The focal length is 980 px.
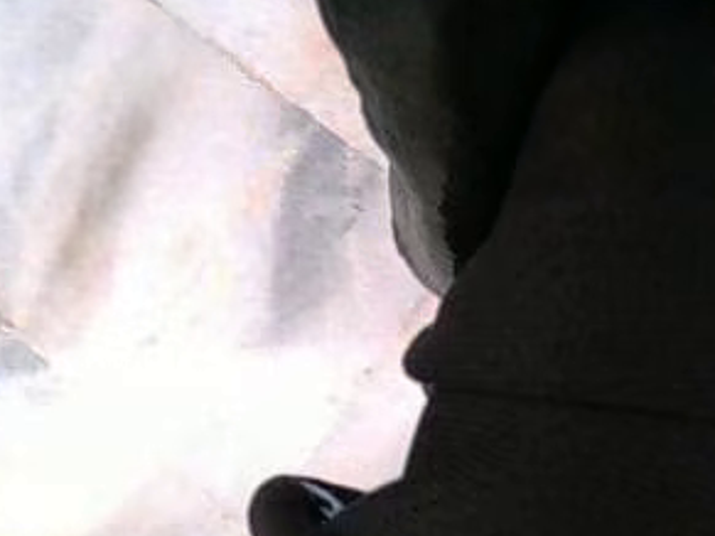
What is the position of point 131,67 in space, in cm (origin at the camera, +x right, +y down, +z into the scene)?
(-20.6, -18.5, 98.0)

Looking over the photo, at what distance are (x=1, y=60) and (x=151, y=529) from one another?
1.586 feet

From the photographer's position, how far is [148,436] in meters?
0.859

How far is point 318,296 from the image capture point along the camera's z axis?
858 millimetres

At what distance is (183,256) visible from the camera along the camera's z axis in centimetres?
90.4

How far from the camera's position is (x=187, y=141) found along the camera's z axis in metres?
0.940

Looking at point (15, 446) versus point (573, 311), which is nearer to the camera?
point (573, 311)

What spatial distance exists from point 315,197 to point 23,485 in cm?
34.8

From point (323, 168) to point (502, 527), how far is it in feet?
2.767

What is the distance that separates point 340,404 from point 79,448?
0.750 feet

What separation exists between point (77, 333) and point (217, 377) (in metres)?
0.139

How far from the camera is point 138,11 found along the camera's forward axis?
0.996 meters

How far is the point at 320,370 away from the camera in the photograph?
83.7 cm

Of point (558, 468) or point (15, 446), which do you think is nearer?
point (558, 468)

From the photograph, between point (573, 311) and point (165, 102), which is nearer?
point (573, 311)

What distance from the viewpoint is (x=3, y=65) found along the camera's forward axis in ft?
3.345

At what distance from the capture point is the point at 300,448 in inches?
32.29

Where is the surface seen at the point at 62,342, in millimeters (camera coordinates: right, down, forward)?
(-254, 67, 909)

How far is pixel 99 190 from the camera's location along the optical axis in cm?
94.9

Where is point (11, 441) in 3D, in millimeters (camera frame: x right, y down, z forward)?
(-294, 151, 892)

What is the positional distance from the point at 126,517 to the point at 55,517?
0.063 m
